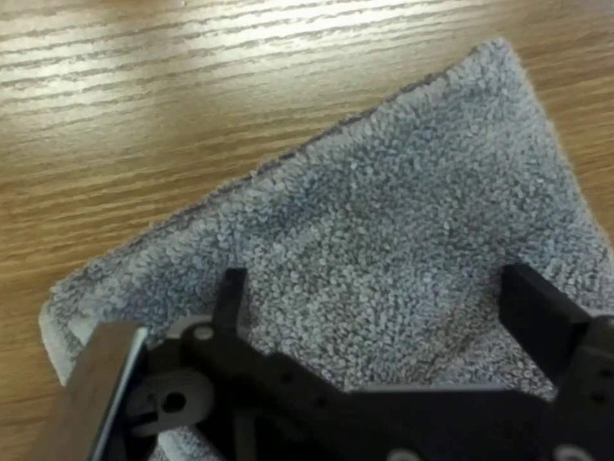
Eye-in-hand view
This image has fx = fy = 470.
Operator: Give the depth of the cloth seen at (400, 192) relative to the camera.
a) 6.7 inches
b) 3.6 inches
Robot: a)
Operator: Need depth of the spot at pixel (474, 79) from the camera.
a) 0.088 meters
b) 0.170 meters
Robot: b)
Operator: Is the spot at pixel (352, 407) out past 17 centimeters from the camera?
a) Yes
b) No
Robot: b)
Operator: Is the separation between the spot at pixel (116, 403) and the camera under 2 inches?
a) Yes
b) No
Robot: b)
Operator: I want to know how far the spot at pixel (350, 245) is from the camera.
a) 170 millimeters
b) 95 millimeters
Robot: a)
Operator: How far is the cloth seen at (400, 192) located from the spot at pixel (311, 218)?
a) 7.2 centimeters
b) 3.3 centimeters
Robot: b)
